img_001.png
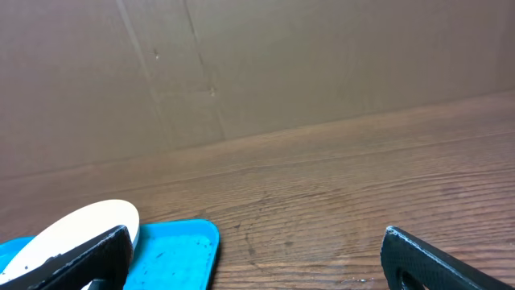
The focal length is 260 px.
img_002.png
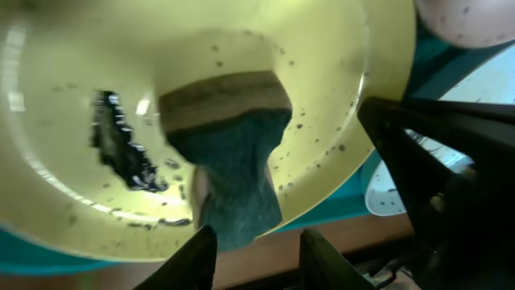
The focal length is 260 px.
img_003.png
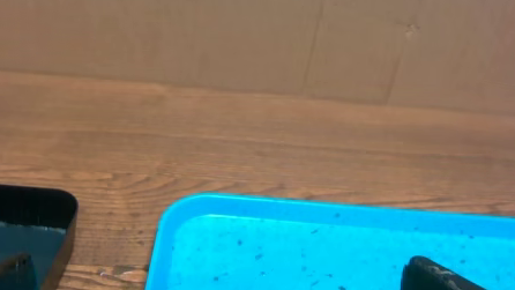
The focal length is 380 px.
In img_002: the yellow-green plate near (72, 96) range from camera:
9.6 centimetres.
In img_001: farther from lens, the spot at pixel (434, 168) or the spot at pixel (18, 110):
The spot at pixel (18, 110).
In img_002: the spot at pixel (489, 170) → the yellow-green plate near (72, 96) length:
15.5 centimetres.
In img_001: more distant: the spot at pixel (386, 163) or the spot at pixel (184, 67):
The spot at pixel (184, 67).
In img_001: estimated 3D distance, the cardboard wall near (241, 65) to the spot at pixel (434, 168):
40.6 centimetres.
